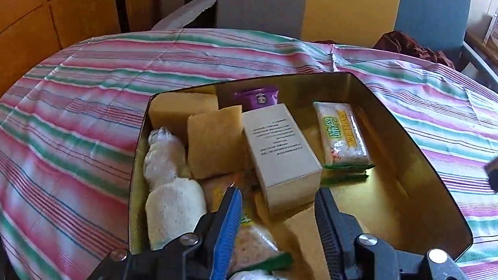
Prompt: Which side of the image should the gold tin located at 397,150 move toward to become horizontally centred?
Response: left

Prompt: Toward which side of the frame must the white box located at 283,154 be moved to get to the gold tin located at 397,150? Say left or right.
Response: right

Prompt: Is it left or right that the wrapped snack bar needs to move in order to be horizontally centred in the image?
Response: left

Prompt: Looking at the gripper camera image, is the white box located at 283,154 narrower than 3.5cm?
Response: No

